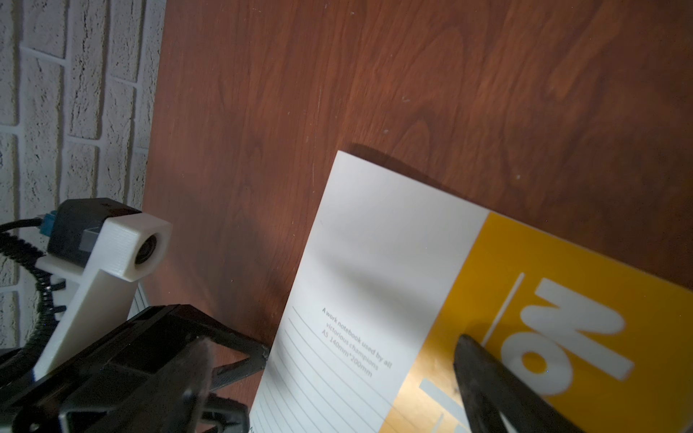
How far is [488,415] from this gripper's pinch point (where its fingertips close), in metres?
0.05

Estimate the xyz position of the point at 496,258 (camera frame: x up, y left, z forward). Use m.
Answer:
(-0.016, -0.060, 0.090)

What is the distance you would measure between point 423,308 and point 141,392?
0.333 feet

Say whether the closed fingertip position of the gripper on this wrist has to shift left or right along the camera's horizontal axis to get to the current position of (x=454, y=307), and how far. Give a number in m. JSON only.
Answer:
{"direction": "right", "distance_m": 0.048}

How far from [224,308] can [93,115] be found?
1.461ft

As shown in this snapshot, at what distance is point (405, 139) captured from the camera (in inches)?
4.58

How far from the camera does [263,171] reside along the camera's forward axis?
7.63 inches

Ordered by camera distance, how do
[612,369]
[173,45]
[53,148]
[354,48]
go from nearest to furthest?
[612,369], [354,48], [173,45], [53,148]

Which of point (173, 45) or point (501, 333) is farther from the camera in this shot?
point (173, 45)

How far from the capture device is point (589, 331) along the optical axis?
0.07 meters

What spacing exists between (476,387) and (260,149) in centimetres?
18.9

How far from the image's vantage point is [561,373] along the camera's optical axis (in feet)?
0.26

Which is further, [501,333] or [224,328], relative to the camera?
[224,328]

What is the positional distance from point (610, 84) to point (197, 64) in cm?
35.2

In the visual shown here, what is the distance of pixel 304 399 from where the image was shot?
15.2 cm

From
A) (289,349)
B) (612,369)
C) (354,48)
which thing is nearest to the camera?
(612,369)

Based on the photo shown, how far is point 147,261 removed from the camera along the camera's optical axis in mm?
167

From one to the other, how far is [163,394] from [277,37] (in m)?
0.21

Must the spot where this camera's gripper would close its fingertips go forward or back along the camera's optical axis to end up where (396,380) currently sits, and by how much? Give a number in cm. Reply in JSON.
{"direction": "forward", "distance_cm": 1.9}

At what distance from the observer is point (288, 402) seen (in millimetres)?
162

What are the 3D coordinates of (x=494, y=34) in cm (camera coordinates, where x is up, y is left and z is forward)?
(6.4, -6.2, 9.4)

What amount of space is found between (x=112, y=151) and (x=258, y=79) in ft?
1.43

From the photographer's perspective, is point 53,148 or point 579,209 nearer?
point 579,209

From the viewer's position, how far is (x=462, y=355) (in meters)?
0.09

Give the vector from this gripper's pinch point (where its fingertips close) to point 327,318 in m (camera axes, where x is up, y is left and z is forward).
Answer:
(-0.007, 0.005, 0.047)

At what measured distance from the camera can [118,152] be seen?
46.2 cm

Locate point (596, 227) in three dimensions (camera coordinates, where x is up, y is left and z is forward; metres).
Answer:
(-0.004, -0.081, 0.075)
